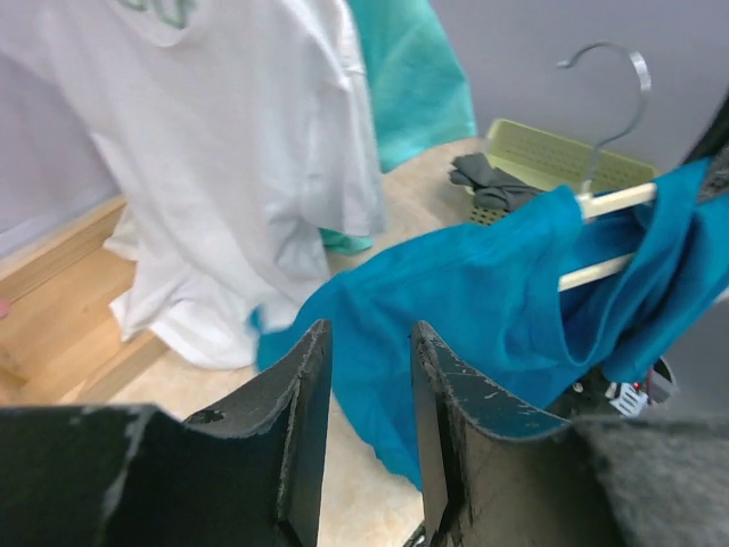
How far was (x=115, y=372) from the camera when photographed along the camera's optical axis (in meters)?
0.559

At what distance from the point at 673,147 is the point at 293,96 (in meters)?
0.664

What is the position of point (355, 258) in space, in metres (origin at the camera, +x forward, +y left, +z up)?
(0.728, 0.023, 0.026)

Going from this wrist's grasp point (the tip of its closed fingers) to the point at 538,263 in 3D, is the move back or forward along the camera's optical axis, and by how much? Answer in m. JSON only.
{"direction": "forward", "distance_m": 0.107}

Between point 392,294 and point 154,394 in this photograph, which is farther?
point 154,394

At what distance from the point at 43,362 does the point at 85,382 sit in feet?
0.363

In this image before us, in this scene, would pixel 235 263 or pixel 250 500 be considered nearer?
pixel 250 500

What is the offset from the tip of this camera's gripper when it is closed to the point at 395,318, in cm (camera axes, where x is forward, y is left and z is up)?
(9.3, -1.3, -0.5)

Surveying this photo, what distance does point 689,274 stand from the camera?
0.974ft

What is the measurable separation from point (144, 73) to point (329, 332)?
43.9 centimetres

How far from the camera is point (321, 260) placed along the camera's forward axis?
0.553 meters

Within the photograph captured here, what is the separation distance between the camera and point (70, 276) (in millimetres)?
669

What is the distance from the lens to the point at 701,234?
0.923ft

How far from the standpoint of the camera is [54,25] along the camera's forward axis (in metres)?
0.459

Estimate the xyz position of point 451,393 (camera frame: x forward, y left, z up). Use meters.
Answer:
(0.086, -0.016, -0.023)

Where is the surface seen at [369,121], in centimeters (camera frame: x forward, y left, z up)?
(42.9, 0.1, 14.8)

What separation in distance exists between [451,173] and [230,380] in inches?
18.23

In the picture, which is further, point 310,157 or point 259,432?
point 310,157

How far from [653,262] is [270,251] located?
0.350 metres

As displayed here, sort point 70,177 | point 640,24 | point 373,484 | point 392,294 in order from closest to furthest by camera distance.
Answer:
point 392,294 → point 373,484 → point 640,24 → point 70,177

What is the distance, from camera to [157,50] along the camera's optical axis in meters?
0.407

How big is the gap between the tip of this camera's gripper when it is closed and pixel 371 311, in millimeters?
84

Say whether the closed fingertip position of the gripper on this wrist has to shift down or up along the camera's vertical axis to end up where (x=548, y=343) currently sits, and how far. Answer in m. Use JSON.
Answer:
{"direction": "down", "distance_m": 0.026}

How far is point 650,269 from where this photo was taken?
0.951 feet

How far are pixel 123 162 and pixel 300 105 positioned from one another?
1.081 ft

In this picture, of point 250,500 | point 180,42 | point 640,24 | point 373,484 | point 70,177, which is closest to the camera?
point 250,500

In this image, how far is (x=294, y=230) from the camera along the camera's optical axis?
48.7 centimetres
